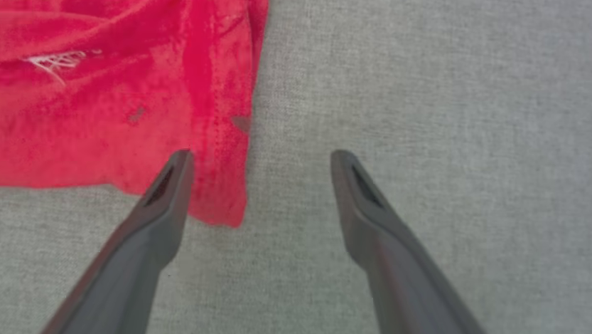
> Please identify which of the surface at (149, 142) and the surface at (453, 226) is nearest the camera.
the surface at (149, 142)
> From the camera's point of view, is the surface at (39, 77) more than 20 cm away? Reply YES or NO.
NO
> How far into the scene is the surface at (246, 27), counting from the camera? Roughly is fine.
13 cm
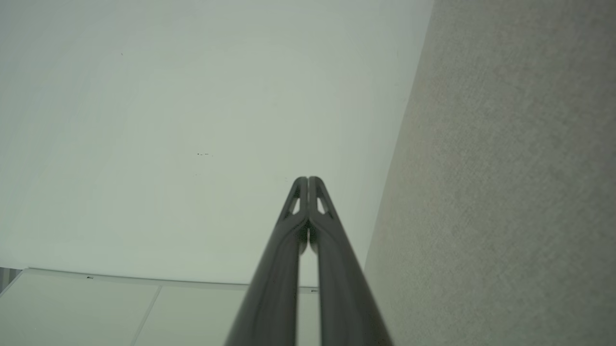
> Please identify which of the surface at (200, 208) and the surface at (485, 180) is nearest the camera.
the surface at (485, 180)
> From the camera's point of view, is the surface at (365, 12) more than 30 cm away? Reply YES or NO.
YES
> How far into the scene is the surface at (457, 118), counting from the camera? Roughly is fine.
23 cm
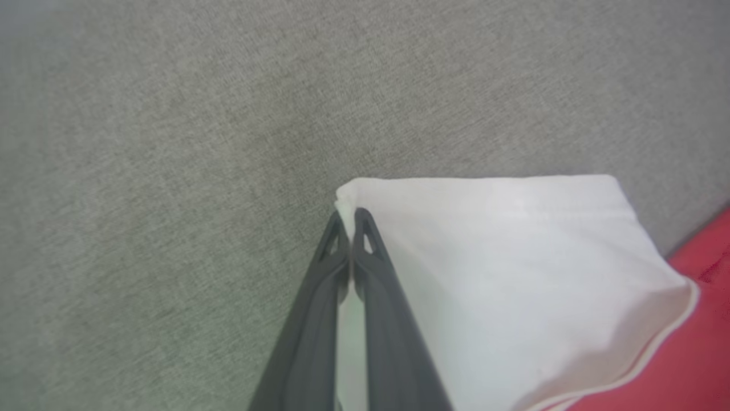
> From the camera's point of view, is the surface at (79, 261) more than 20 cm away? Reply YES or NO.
NO
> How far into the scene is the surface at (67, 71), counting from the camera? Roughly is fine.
12 cm
